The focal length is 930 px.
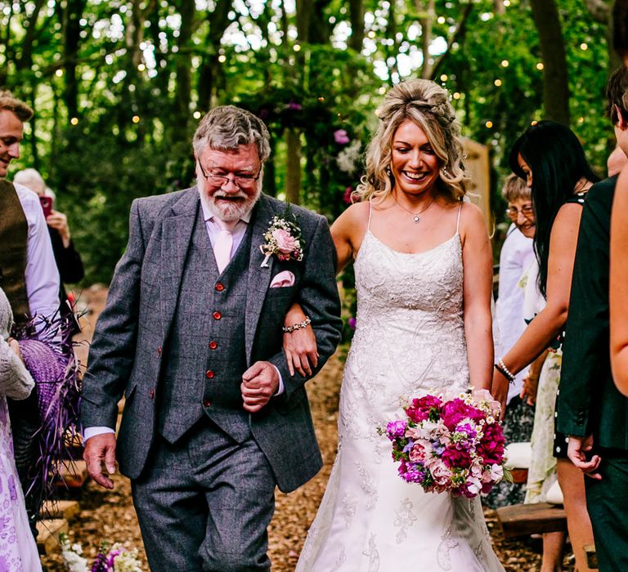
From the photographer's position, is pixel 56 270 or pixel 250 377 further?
pixel 56 270

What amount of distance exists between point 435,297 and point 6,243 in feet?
6.70

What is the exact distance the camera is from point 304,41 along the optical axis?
41.8 ft

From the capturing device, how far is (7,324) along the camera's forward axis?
364 centimetres

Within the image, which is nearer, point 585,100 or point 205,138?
point 205,138

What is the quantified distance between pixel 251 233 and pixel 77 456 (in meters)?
1.31

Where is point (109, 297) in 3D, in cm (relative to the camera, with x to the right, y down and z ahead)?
(-85, 5, 385)

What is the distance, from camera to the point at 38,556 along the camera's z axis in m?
3.76

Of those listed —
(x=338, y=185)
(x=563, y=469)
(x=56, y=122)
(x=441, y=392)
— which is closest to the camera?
(x=441, y=392)

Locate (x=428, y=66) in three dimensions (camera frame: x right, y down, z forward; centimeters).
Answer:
(183, -349, 1481)

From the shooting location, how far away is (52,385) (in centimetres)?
385

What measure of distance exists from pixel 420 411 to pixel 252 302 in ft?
2.68

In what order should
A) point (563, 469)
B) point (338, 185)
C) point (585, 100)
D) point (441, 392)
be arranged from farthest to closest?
point (585, 100) > point (338, 185) > point (563, 469) > point (441, 392)

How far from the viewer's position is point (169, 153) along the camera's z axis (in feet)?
55.4

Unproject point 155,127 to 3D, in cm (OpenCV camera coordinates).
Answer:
(-316, -318, 1861)

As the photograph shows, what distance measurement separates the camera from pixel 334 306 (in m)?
4.00

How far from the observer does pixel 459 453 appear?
3.40 metres

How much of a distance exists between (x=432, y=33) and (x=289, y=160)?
366 inches

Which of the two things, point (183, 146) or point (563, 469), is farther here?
point (183, 146)

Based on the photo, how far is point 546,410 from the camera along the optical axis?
556 cm

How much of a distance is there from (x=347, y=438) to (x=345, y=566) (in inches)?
22.6

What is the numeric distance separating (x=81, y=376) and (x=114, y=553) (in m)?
1.04

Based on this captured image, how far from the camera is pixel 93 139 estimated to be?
17609mm
